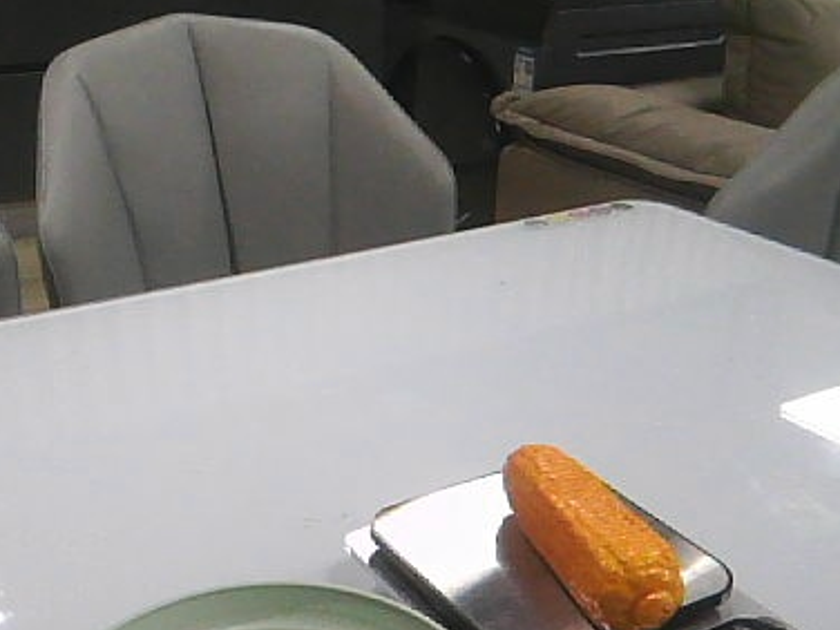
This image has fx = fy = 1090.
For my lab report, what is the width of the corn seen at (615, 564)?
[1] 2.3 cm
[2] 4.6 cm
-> [2] 4.6 cm
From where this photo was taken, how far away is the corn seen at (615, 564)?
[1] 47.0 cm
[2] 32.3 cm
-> [1] 47.0 cm
